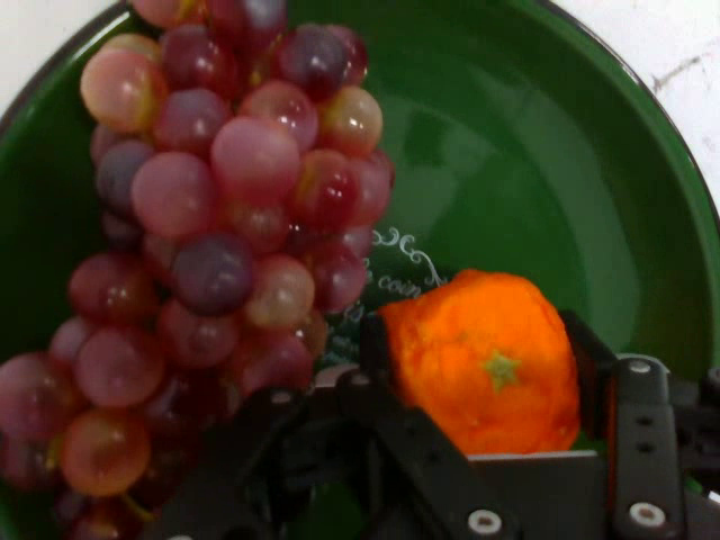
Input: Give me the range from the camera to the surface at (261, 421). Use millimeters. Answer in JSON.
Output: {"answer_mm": 129}
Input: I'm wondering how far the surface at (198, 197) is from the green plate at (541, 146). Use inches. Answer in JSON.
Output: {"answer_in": 4.4}
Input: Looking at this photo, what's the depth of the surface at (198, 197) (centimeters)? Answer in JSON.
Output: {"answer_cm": 14.3}
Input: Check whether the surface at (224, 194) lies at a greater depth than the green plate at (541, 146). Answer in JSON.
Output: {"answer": false}
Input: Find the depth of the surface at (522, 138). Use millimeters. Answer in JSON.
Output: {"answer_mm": 206}
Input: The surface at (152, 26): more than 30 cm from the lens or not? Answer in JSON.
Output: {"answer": false}
